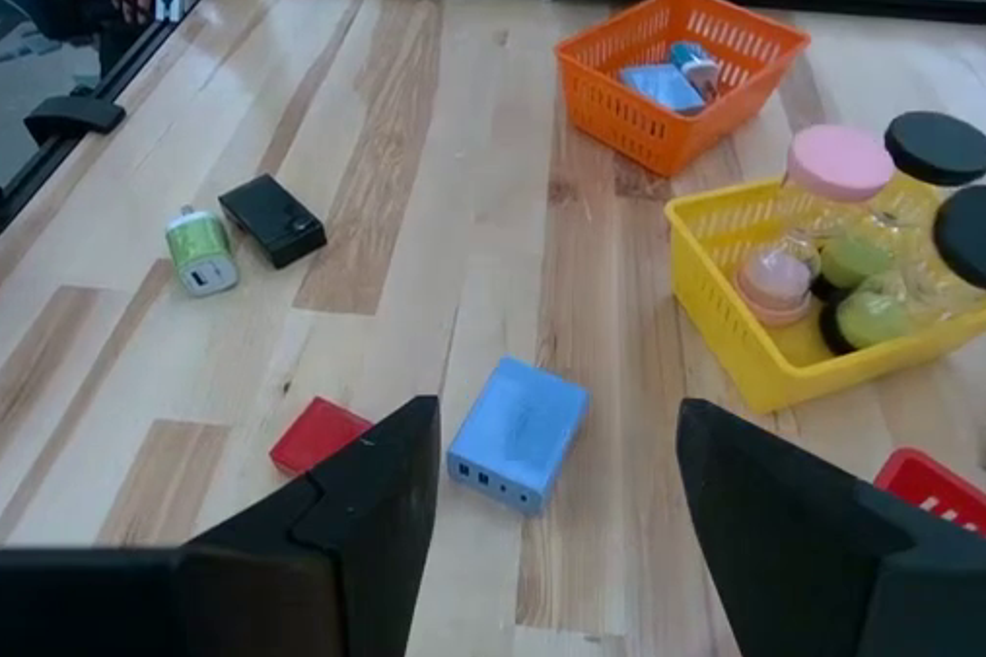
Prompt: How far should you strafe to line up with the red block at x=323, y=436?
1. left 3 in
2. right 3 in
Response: 1.

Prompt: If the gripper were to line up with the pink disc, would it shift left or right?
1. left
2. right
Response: 2.

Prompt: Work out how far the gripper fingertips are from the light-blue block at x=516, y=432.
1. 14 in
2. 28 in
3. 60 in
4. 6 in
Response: 4.

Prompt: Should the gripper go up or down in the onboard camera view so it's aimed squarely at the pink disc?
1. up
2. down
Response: 1.

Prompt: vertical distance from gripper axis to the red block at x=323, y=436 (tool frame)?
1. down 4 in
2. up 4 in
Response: 1.

